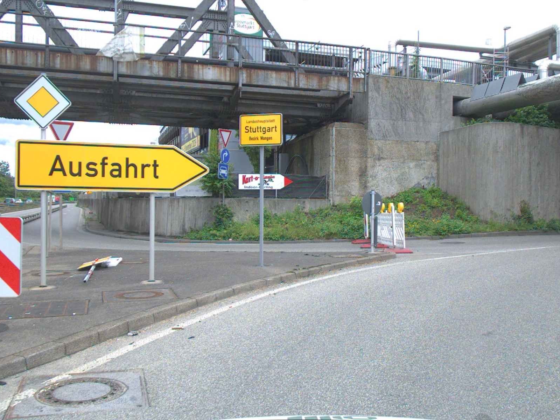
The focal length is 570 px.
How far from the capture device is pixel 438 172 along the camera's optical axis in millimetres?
26276

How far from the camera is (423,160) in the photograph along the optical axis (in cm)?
2613

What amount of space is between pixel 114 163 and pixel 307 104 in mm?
21022

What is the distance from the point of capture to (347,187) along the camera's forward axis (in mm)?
25200

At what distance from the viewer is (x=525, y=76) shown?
2297 cm

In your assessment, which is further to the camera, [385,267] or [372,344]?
[385,267]

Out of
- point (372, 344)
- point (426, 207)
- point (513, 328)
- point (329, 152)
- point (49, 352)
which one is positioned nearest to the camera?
point (49, 352)

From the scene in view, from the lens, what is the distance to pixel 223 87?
25.3 m

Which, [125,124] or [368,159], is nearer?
[368,159]

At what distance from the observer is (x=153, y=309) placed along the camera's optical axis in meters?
7.39

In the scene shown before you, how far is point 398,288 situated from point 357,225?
11.4 meters

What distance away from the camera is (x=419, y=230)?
21.3m

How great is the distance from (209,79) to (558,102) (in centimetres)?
1483

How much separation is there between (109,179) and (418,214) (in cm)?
1588

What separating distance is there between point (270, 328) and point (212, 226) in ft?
55.5

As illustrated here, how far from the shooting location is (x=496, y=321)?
7.32 m

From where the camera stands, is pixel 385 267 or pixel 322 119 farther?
pixel 322 119

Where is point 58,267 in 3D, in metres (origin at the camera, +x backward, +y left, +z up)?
(-11.98, 4.61, -1.15)

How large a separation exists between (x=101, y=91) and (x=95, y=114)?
418cm

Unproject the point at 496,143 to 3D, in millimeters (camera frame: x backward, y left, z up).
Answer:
(-22831, -8882, 2601)

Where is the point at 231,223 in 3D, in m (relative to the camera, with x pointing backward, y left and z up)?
(-23.44, 1.99, -0.54)

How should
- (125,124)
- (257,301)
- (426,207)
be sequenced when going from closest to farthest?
(257,301)
(426,207)
(125,124)

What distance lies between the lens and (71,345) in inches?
227
